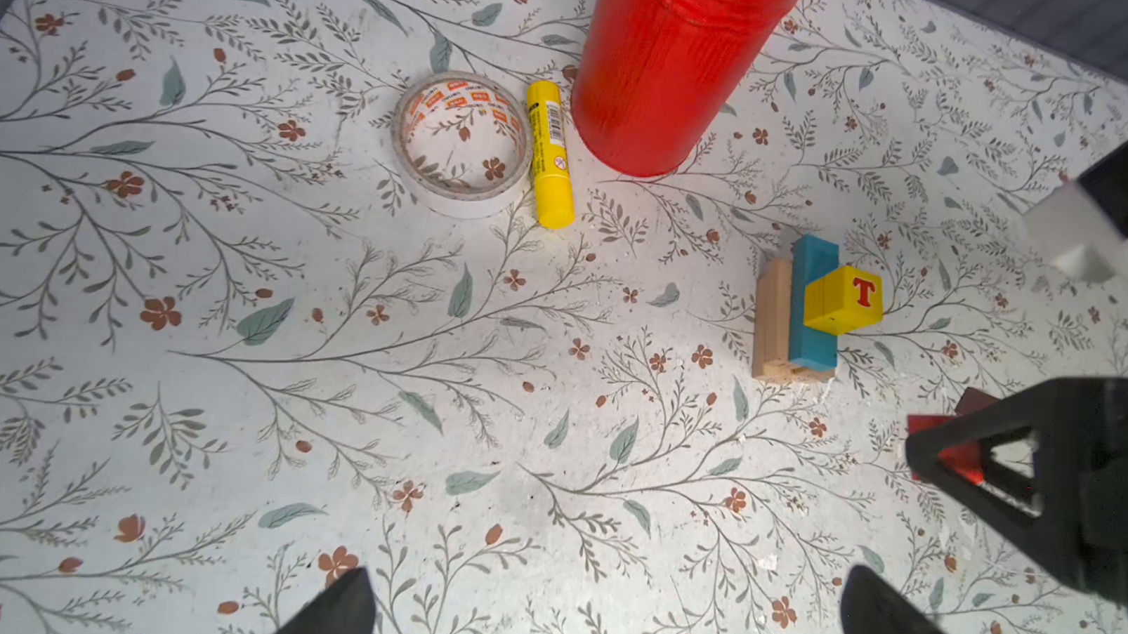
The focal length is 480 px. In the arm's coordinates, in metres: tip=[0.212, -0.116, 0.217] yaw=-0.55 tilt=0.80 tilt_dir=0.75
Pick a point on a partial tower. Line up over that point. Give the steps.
Partial tower: pixel (810, 333)
Going straight down, the gripper lands at: (508, 521)
Offset right in the image ≈ 0.195 m
Offset up in the image ≈ 0.112 m
Image right, in the arm's axes = (cos(yaw), sin(yaw)) = (cos(-0.55), sin(-0.55)) = (0.853, -0.523)
Image up, in the arm's axes = (-sin(yaw), cos(yaw)) = (0.523, 0.853)
Move = offset right × image right + offset up × image up = 0.195 × (0.853, -0.523) + 0.112 × (0.523, 0.853) = (0.225, -0.006) m
Goal = tip + move = (0.212, -0.116) + (0.225, -0.006) = (0.437, -0.122) m
Length of the move = √(0.225² + (-0.006)²) = 0.225 m
Lined up already (within 0.02 m)? 0.225 ≥ 0.02, so no
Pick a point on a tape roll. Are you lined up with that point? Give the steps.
Tape roll: pixel (461, 144)
Going straight down, the gripper lands at: (508, 521)
Offset right in the image ≈ -0.048 m
Offset up in the image ≈ 0.237 m
Image right, in the arm's axes = (cos(yaw), sin(yaw)) = (cos(-0.55), sin(-0.55)) = (0.853, -0.523)
Image up, in the arm's axes = (-sin(yaw), cos(yaw)) = (0.523, 0.853)
Move = offset right × image right + offset up × image up = -0.048 × (0.853, -0.523) + 0.237 × (0.523, 0.853) = (0.083, 0.227) m
Goal = tip + move = (0.212, -0.116) + (0.083, 0.227) = (0.295, 0.111) m
Length of the move = √(0.083² + 0.227²) = 0.242 m
Lined up (within 0.02 m)? 0.242 ≥ 0.02, so no
